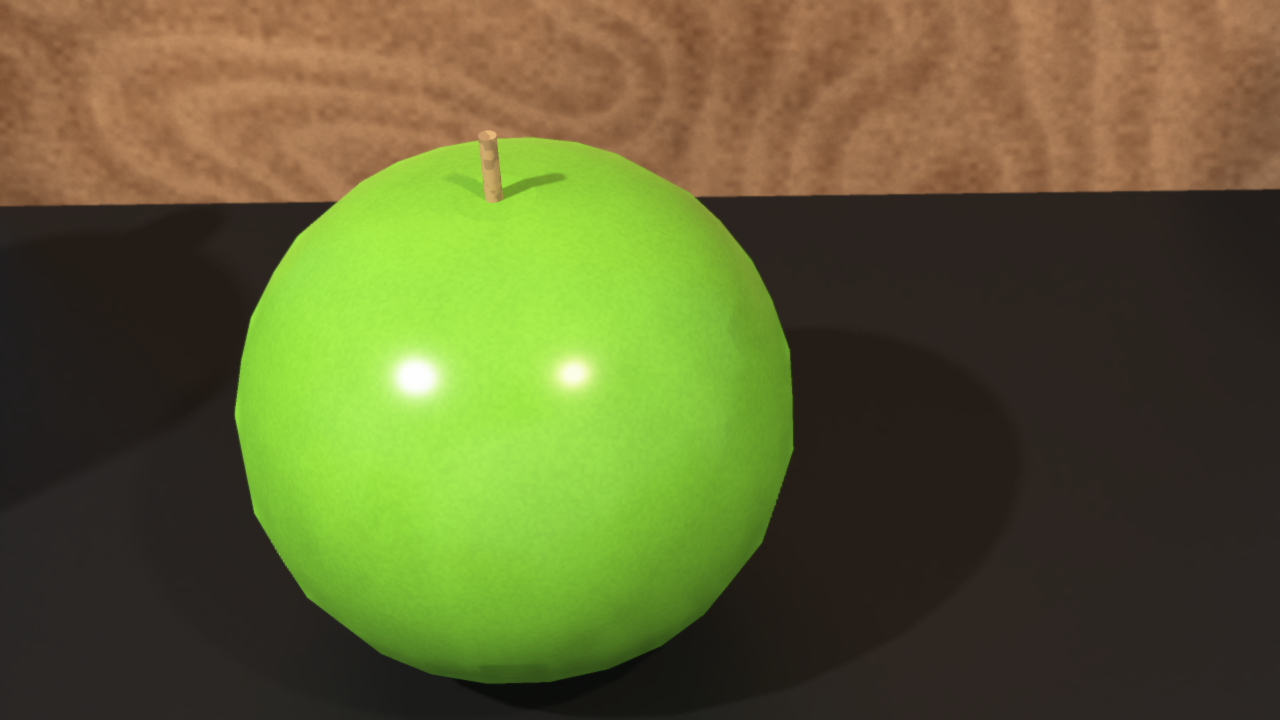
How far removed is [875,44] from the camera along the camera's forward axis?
1.462 ft

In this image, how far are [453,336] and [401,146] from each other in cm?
14.8

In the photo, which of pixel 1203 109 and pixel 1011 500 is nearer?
pixel 1011 500

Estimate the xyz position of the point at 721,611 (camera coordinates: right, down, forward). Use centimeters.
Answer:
(1.3, 3.9, 37.9)

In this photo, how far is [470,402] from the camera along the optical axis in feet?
1.053

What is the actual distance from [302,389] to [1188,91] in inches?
7.66

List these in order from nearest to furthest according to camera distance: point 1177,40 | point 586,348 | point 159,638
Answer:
point 586,348 < point 159,638 < point 1177,40

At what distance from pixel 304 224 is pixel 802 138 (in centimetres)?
9.6

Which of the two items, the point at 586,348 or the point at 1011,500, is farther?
the point at 1011,500

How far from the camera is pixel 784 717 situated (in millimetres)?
360

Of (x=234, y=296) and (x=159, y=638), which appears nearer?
(x=159, y=638)

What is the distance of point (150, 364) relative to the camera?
1.431ft

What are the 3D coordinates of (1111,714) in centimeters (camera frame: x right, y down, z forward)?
(6.9, 5.2, 35.7)

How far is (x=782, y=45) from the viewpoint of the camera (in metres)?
0.447

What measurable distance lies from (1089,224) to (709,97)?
0.244ft

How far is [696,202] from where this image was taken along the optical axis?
1.169ft

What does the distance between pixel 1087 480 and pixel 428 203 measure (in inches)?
4.93

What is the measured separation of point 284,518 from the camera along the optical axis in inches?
13.35

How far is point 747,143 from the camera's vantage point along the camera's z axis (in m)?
0.460

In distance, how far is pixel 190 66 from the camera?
0.456m

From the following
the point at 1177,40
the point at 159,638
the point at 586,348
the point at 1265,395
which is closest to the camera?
the point at 586,348

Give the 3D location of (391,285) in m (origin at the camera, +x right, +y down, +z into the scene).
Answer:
(-0.033, -0.010, 0.329)

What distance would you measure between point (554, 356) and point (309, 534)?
0.144 feet
